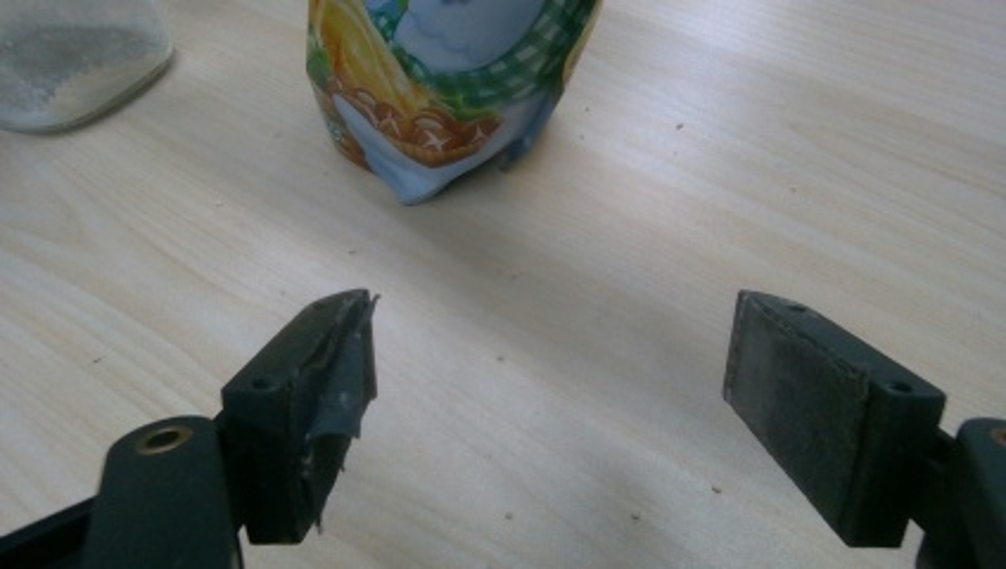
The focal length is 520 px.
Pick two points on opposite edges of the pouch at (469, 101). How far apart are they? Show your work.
Physical size ~ 7.8 cm
Edges: (319, 101), (558, 101)
Apparent size = 558 - 319 = 239 px
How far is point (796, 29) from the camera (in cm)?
24.6
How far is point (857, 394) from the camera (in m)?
0.067
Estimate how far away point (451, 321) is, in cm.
14.8
